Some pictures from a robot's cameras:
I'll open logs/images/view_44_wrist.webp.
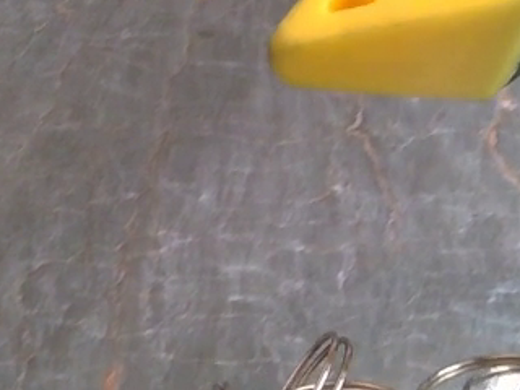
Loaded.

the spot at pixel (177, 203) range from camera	27.4 centimetres
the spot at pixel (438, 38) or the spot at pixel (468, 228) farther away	The spot at pixel (468, 228)
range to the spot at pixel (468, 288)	27.0 centimetres
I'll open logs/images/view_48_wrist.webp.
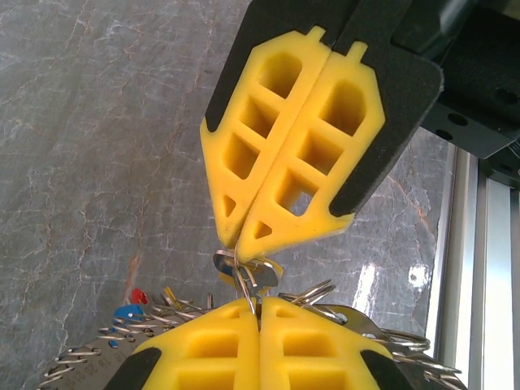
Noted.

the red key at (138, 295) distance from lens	19.1 centimetres
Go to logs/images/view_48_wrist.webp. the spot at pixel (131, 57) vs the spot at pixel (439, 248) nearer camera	The spot at pixel (439, 248)
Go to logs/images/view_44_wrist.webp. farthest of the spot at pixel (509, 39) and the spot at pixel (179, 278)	The spot at pixel (179, 278)
